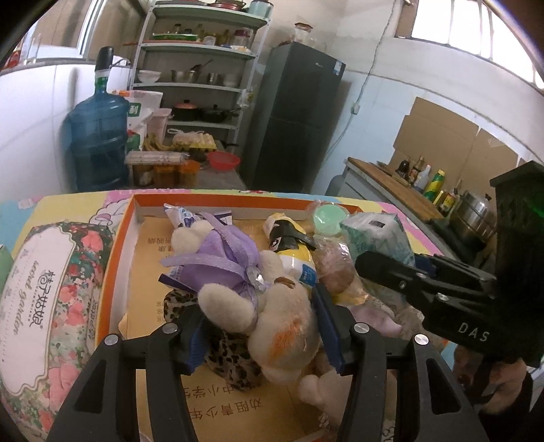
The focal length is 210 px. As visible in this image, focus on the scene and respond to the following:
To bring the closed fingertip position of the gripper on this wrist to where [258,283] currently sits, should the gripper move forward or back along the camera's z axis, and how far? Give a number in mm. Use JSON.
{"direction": "back", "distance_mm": 30}

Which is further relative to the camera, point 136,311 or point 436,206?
point 436,206

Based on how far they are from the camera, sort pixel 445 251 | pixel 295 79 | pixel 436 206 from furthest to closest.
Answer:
pixel 295 79, pixel 436 206, pixel 445 251

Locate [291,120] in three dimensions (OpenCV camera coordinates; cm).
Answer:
(19.9, -97.9, 165.2)

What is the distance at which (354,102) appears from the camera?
1.590 metres

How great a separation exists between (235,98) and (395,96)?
1498mm

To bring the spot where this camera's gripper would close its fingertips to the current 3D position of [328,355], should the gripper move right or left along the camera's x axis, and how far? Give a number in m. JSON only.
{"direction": "right", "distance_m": 0.025}

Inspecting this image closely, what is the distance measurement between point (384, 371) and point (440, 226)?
2.996ft

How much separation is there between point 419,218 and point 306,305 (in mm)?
886

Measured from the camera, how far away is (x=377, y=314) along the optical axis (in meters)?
0.124

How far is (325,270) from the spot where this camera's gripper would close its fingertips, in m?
0.065

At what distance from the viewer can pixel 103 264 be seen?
105mm

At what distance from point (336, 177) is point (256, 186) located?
794mm

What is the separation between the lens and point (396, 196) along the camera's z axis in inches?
32.29

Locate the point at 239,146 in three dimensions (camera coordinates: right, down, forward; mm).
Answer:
(-306, -909, 2066)

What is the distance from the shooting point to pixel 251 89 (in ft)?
4.849

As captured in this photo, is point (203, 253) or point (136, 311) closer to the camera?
point (203, 253)

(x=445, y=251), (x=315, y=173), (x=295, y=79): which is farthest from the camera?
(x=315, y=173)

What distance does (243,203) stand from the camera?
0.764 feet

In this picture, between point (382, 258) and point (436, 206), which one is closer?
point (382, 258)

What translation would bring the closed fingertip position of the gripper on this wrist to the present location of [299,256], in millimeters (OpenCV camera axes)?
(24, -16, 31)

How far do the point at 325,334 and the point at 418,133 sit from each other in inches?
64.09

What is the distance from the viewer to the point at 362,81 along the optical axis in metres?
1.441

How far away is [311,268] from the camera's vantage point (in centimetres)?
16.0

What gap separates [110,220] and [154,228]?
0.061 metres

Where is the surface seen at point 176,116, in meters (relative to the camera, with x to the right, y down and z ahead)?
(-0.792, -0.998, 1.474)

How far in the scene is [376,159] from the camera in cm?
149.9
